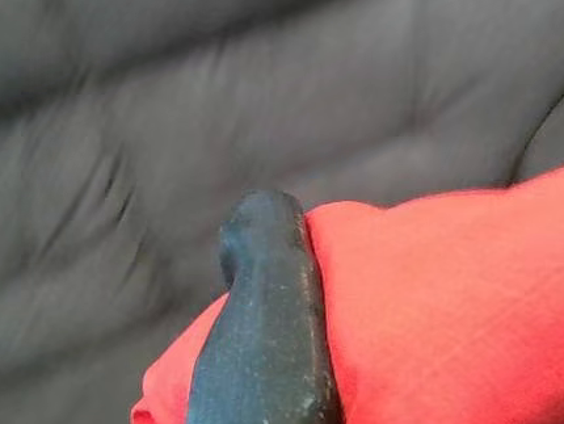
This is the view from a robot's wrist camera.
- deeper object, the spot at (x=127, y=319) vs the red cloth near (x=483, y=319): the spot at (x=127, y=319)
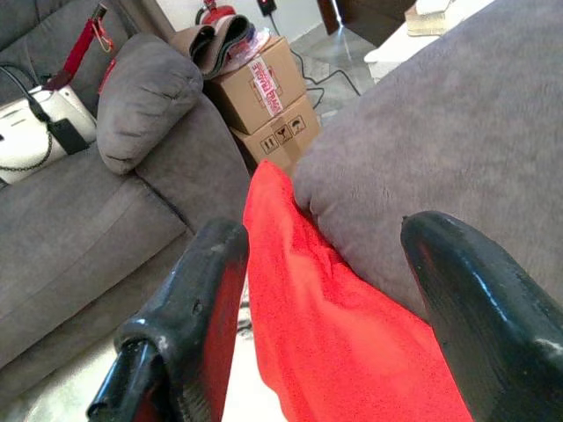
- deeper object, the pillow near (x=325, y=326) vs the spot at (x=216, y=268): the pillow near (x=325, y=326)
